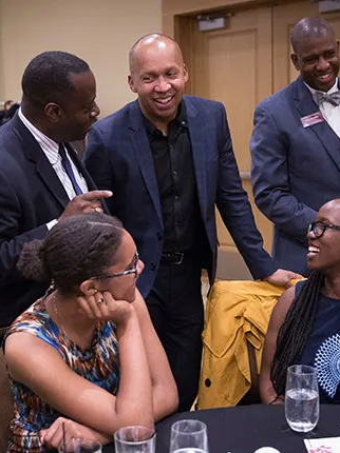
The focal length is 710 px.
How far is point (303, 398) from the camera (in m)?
1.482
